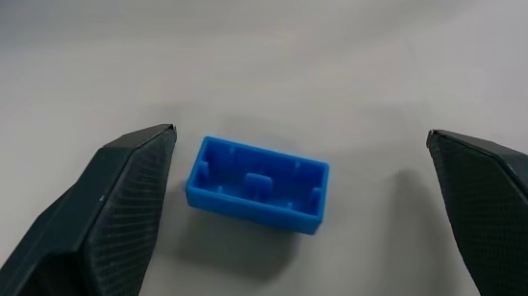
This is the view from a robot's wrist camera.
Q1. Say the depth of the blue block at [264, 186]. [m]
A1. Its depth is about 0.082 m.

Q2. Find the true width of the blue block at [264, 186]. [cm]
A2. Around 1.6 cm across.

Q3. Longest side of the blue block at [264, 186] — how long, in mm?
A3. It comes to about 29 mm.

